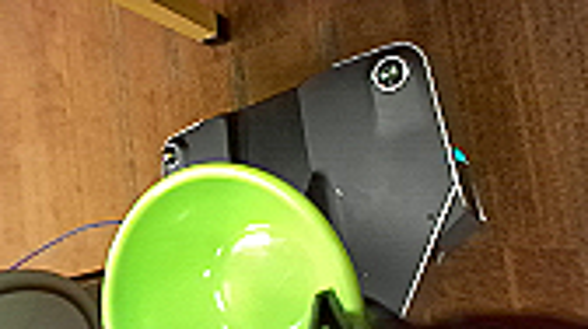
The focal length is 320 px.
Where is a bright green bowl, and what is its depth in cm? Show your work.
Position in the image: (229, 253)
Endpoints: (113, 246), (341, 246)
Size in the image = 341 - 113 = 228 px
True size ≈ 10.6 cm
Distance = focal length × true size / size in the image = 320 × 10.6 / 228 = 14.9 cm
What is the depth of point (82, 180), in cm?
156.0
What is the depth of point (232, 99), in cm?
103.2
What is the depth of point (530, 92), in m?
0.64
